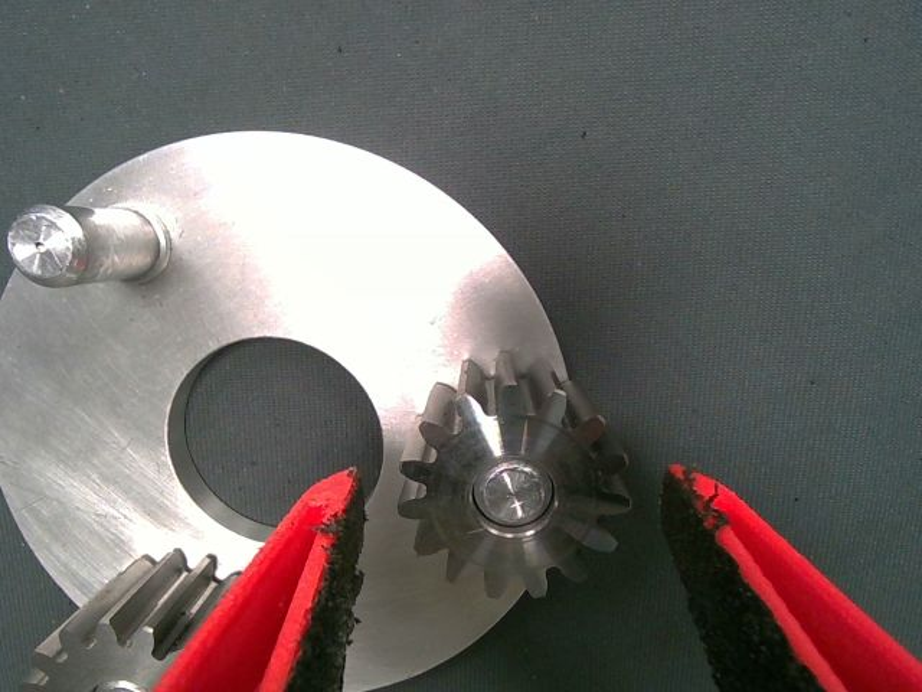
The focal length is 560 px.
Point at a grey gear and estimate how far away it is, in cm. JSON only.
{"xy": [513, 490], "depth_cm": 9.3}
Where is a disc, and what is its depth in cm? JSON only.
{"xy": [290, 260], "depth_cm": 11.6}
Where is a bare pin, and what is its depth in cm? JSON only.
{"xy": [81, 242], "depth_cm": 9.1}
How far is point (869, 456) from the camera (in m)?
0.130
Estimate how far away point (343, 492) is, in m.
0.087
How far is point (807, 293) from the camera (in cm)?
12.2
